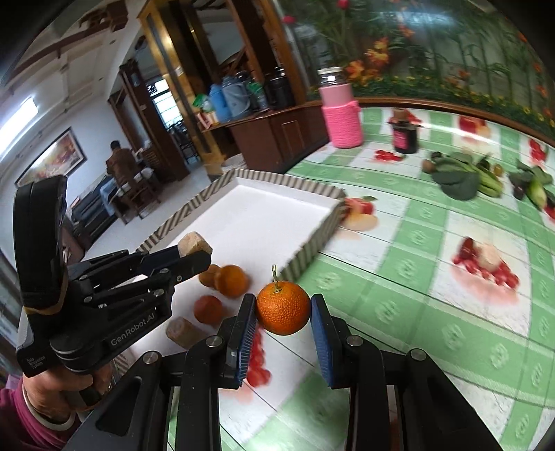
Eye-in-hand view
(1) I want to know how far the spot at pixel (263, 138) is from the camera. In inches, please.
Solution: 55.3 inches
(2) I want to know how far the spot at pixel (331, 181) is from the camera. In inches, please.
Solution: 13.5 inches
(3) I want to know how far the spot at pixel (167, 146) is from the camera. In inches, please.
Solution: 118.7 inches
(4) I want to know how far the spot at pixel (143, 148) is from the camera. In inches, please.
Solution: 126.1 inches
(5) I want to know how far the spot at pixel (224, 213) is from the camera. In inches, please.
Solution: 13.4 inches
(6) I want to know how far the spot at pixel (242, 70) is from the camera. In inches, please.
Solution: 53.8 inches
